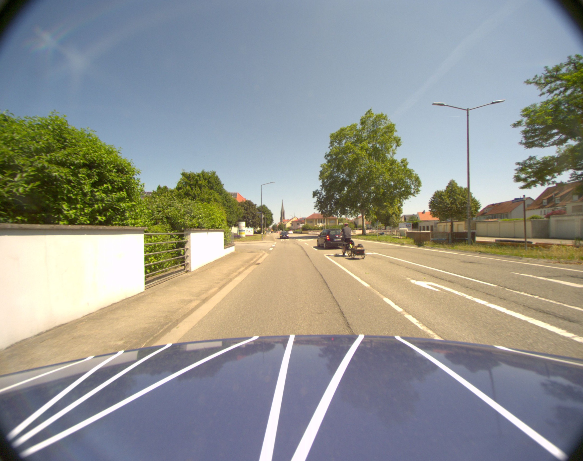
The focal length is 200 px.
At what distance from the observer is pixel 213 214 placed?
1000cm

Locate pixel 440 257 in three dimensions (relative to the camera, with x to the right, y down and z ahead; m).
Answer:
(7.67, 1.29, 10.64)

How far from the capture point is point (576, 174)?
14313 millimetres

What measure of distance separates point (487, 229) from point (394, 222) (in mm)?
25349

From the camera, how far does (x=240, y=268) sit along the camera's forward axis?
8.77 meters

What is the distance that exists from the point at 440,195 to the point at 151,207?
121 feet

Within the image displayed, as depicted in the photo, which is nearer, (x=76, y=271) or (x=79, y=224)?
(x=76, y=271)

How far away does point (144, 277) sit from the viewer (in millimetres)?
5197

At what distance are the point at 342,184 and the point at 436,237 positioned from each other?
22.0m

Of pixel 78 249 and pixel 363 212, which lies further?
pixel 363 212

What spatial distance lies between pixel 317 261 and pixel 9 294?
9568mm

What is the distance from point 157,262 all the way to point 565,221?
39.2 meters

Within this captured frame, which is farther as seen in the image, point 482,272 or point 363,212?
point 363,212

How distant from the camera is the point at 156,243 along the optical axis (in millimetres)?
6278

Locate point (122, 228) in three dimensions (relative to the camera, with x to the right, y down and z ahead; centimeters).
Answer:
(-381, -9, 459)

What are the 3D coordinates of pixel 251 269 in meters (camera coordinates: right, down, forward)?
(-1.89, 1.66, 9.42)

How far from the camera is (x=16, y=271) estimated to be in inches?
106

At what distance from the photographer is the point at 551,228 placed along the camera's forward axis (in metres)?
25.0

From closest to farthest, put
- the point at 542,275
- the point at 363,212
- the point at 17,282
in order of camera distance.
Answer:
the point at 17,282 → the point at 542,275 → the point at 363,212

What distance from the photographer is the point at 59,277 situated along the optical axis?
3.18 m

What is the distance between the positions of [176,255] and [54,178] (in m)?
4.30

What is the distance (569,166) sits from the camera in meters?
13.1

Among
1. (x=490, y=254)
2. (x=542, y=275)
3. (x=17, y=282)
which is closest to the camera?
(x=17, y=282)
